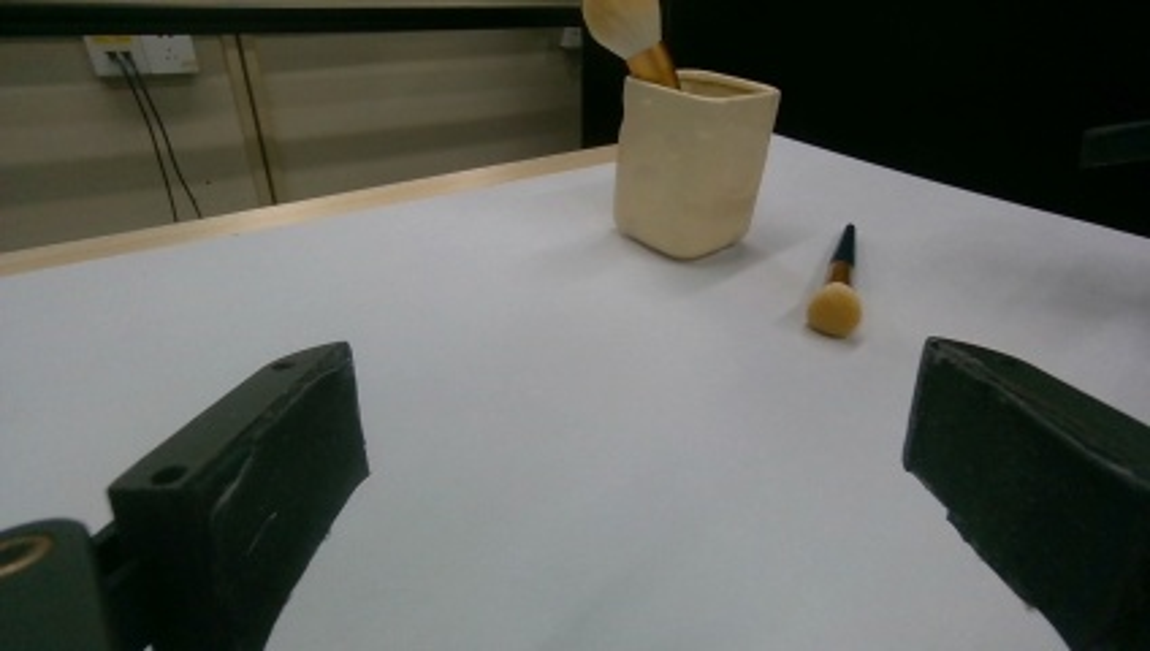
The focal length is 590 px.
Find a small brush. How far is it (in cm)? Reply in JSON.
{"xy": [641, 47], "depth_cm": 35.8}
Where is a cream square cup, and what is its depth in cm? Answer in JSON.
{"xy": [695, 128], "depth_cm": 35.2}
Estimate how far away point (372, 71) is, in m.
1.43
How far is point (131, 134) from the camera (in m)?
1.16
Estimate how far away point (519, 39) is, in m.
1.63
